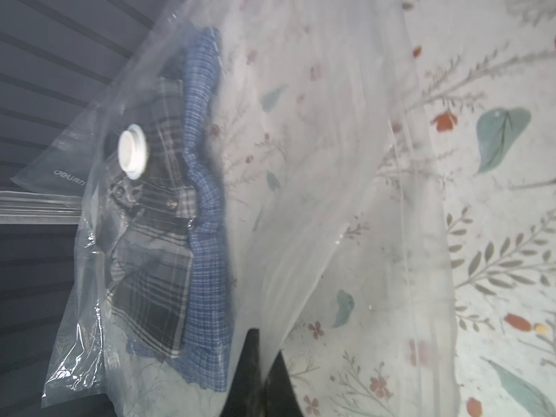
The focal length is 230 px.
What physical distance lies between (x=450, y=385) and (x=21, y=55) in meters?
0.555

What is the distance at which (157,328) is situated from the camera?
0.798 feet

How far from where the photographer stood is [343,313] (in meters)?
0.173

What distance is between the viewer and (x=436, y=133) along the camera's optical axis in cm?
14.7

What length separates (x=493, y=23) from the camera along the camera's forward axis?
0.136 m

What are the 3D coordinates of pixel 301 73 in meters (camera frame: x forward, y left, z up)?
(0.201, -0.019, 0.107)

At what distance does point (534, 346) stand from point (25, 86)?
0.586m

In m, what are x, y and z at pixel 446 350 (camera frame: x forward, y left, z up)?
(0.141, -0.094, -0.075)

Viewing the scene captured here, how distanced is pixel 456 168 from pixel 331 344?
0.135 metres

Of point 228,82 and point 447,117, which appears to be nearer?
point 447,117

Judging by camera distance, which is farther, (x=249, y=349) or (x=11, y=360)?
(x=11, y=360)

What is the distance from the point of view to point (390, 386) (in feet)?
0.508

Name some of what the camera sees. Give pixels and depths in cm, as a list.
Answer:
- vacuum bag (305, 180): 19.4 cm

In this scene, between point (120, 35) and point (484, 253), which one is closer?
point (484, 253)

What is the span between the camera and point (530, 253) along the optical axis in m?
0.125

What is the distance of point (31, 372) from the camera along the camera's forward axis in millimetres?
354

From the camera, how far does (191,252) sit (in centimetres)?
22.9

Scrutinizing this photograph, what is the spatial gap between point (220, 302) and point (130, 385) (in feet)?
0.895
